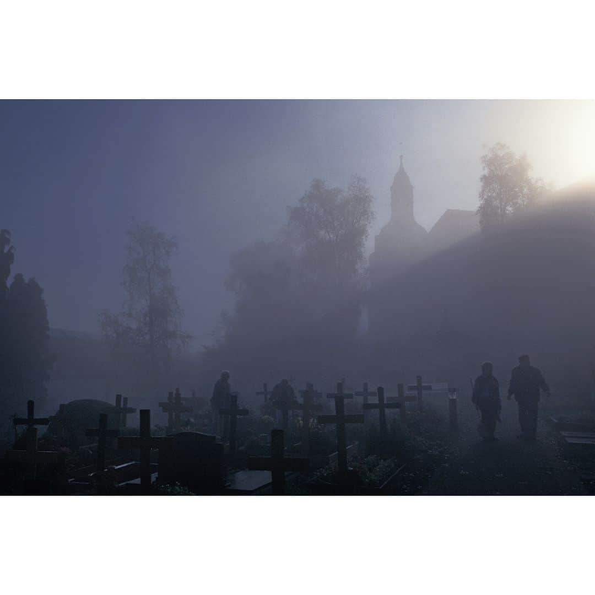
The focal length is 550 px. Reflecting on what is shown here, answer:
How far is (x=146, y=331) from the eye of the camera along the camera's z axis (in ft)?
109

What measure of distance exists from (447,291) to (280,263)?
1065cm

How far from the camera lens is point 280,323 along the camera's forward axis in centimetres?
3372

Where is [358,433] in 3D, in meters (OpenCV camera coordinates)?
(1.71, 3.80, 15.36)

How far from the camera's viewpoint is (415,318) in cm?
3450

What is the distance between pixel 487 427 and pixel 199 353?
83.1ft

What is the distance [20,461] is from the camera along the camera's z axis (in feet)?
29.7

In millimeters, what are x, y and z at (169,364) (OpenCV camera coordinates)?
(-7687, 4050, 32906)

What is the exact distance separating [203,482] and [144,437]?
1340 mm

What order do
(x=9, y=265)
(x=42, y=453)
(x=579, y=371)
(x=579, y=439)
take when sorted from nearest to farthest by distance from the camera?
1. (x=42, y=453)
2. (x=579, y=439)
3. (x=579, y=371)
4. (x=9, y=265)

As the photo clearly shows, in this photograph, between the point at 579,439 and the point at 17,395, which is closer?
the point at 579,439

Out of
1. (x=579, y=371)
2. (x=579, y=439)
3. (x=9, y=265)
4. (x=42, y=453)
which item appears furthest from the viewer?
(x=9, y=265)

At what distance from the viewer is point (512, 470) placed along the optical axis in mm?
10305

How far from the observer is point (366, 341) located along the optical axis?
32.6 metres

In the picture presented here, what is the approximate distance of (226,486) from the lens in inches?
387

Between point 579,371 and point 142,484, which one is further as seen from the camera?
point 579,371

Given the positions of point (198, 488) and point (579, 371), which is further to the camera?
point (579, 371)

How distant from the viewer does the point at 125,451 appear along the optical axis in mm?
13383

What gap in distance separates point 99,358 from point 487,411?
27.5m

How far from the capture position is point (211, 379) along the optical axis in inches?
1340

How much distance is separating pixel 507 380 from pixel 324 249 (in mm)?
12489

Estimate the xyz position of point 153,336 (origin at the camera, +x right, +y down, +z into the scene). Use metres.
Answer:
(-8.70, 2.38, 33.09)

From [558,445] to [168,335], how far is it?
24718 mm
